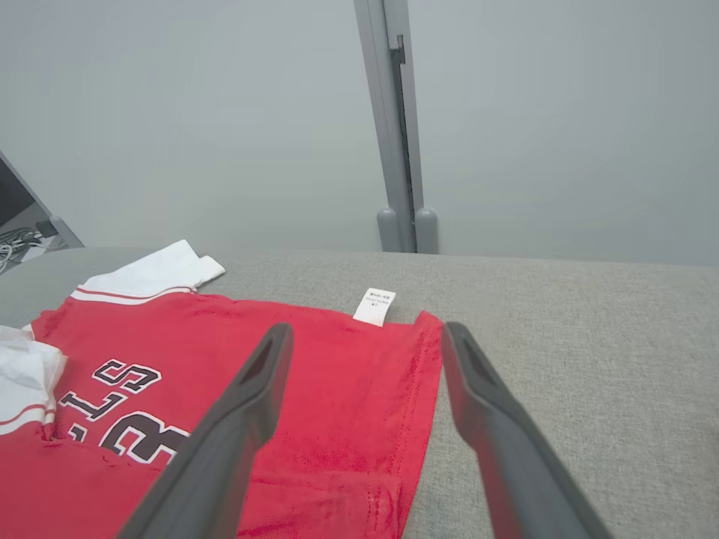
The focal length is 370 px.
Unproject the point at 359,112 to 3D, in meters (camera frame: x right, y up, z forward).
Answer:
(-0.001, 0.242, 0.592)

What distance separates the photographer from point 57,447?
9.53 inches

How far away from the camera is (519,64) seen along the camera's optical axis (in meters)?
0.485

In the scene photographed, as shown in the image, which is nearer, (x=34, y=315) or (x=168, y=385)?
(x=168, y=385)

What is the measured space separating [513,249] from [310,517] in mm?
584

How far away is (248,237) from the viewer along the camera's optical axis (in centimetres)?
83.9

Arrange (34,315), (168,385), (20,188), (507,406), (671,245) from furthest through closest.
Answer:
(20,188)
(671,245)
(34,315)
(168,385)
(507,406)

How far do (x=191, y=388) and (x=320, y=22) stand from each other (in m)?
0.505

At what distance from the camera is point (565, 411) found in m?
0.211

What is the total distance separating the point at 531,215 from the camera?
1.986ft

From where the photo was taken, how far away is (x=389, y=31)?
1.696 feet

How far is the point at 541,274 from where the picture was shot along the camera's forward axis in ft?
1.046

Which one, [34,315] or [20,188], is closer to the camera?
[34,315]

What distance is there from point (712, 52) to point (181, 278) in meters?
0.640

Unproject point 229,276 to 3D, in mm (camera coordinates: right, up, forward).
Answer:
(-141, -8, 400)

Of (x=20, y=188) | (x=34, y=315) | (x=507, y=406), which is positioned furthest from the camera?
(x=20, y=188)

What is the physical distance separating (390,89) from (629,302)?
43.9 cm

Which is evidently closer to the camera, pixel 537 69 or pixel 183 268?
pixel 183 268

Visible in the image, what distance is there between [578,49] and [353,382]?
0.479 metres

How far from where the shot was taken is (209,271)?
0.399 metres

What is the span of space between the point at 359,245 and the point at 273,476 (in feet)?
1.933

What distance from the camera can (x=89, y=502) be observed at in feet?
0.683

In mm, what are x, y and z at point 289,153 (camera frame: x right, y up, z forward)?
(-126, 206, 674)
